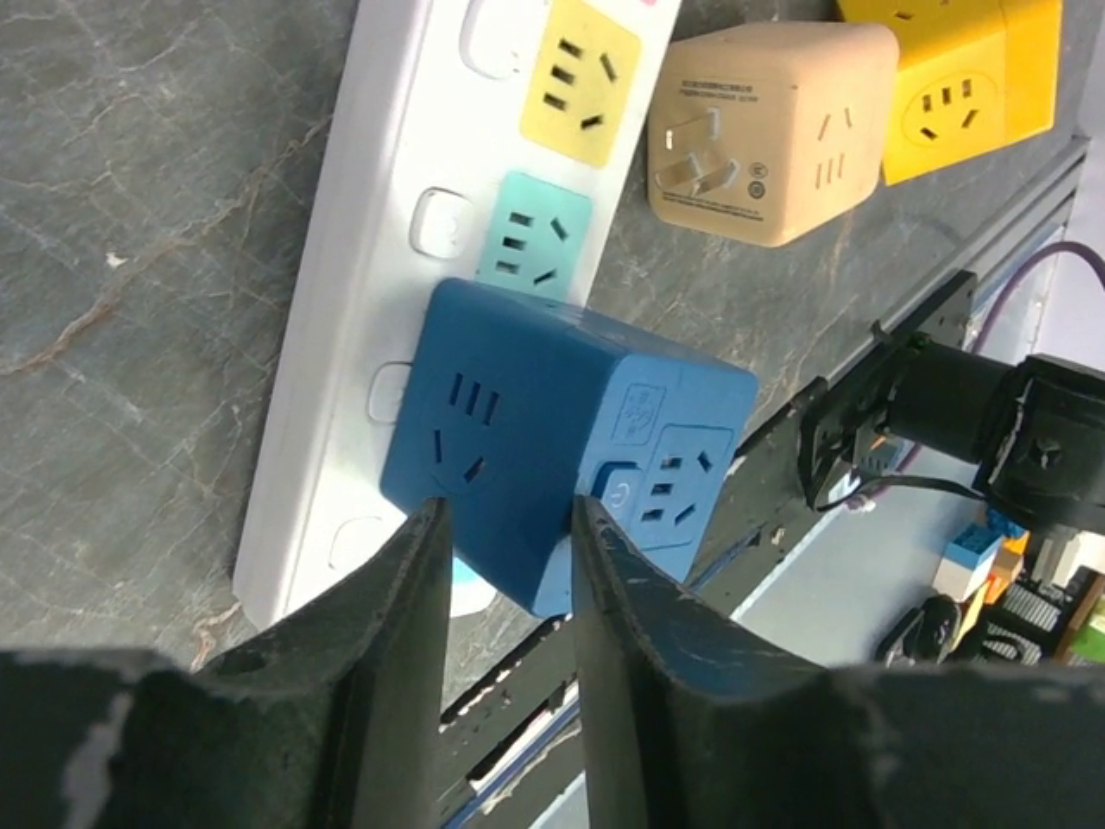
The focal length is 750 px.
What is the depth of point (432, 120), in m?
0.161
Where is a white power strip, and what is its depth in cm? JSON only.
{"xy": [425, 151], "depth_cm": 16.3}
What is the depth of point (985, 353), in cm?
61.3
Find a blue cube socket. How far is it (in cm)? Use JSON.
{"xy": [561, 405], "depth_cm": 15.0}
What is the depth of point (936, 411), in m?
0.435
